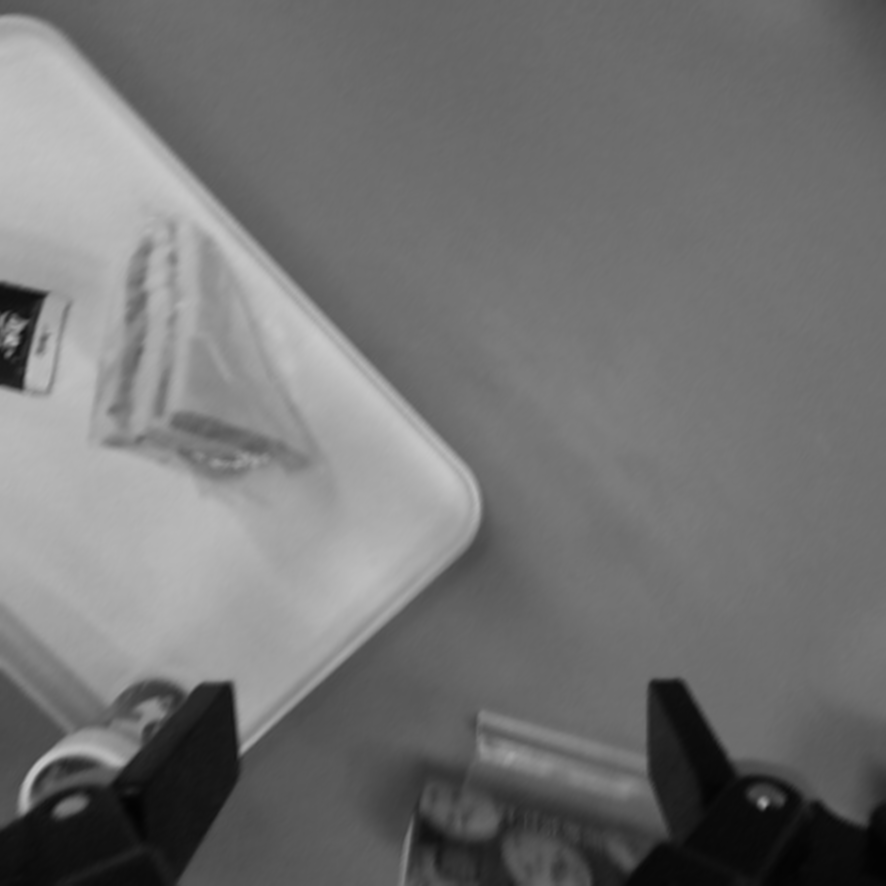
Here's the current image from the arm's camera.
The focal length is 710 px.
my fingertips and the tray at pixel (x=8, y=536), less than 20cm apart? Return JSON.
{"result": false}

